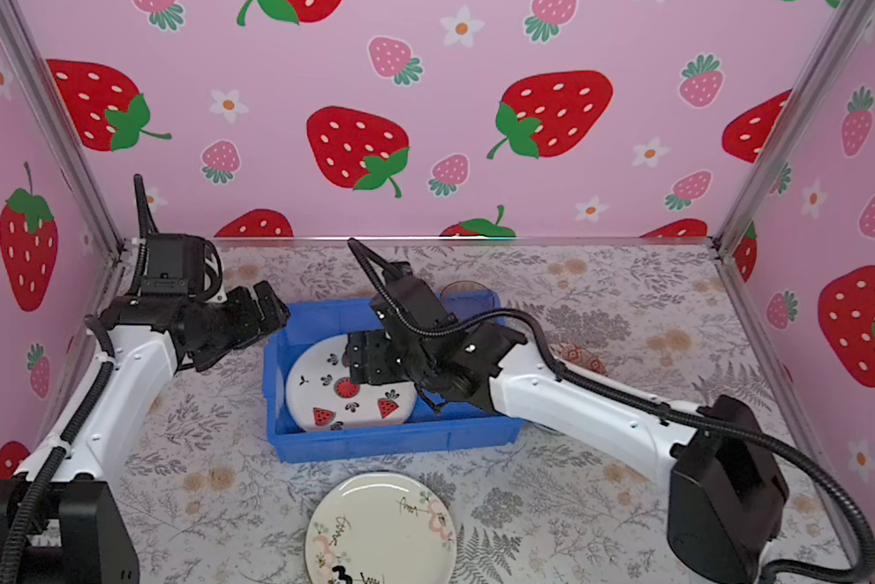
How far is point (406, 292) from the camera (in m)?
0.661
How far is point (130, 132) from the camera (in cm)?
108.3
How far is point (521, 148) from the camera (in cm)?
112.3
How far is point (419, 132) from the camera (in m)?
1.102
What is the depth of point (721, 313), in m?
1.141
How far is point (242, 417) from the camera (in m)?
1.006
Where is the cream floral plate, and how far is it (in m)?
(380, 548), 0.854 m
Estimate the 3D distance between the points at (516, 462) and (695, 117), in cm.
64.5
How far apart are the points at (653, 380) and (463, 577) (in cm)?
45.2
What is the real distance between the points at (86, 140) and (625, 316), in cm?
98.0
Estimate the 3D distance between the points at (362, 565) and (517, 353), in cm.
39.9
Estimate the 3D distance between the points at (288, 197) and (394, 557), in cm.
66.6
